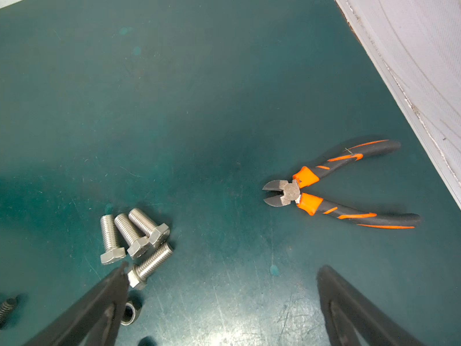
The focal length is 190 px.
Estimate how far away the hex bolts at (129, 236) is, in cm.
22.5
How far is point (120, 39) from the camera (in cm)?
30.7
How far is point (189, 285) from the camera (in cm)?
22.3
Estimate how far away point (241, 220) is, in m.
0.233
